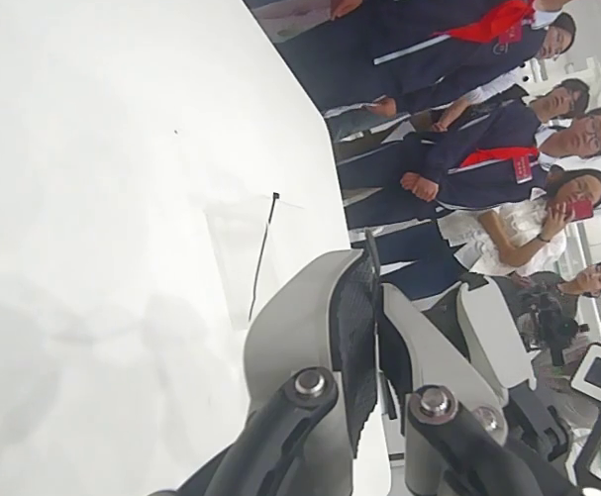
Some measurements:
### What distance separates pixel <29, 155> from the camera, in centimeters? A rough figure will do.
roughly 21 cm

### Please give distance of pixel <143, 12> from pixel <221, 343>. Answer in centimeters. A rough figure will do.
roughly 23 cm

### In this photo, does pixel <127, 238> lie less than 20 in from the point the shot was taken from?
yes

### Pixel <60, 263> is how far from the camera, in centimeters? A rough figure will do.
roughly 21 cm

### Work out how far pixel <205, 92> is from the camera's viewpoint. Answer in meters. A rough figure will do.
roughly 0.38 m

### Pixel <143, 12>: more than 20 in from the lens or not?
no

